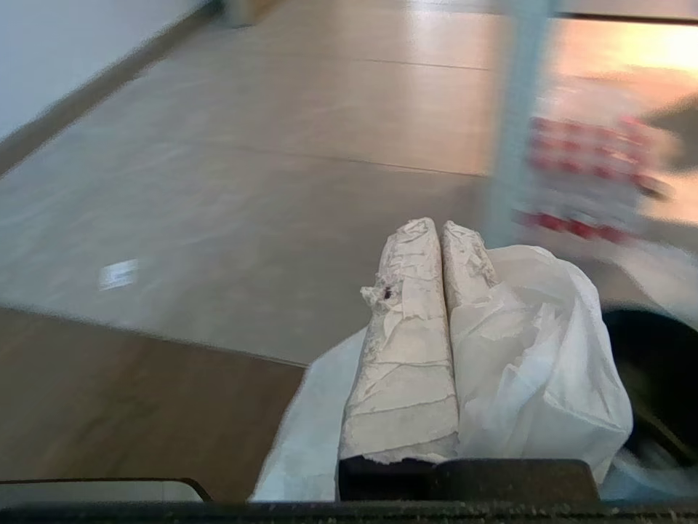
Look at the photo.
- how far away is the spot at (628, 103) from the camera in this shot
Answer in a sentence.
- Relative to the camera, the spot at (628, 103) sits at a depth of 100.6 centimetres.
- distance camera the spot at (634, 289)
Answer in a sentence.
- Seen from the camera, the spot at (634, 289) lies at a depth of 90.3 centimetres.
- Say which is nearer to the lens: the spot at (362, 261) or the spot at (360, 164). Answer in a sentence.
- Looking at the spot at (362, 261) and the spot at (360, 164), the camera sits closer to the spot at (362, 261).
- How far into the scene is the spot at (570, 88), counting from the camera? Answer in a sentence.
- In camera coordinates, the spot at (570, 88) has a depth of 106.6 centimetres.
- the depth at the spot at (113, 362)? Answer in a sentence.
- The estimated depth of the spot at (113, 362) from the camera is 91.6 centimetres.
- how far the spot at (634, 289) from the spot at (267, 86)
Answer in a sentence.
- As the crow flies, the spot at (634, 289) to the spot at (267, 86) is 129.6 centimetres.
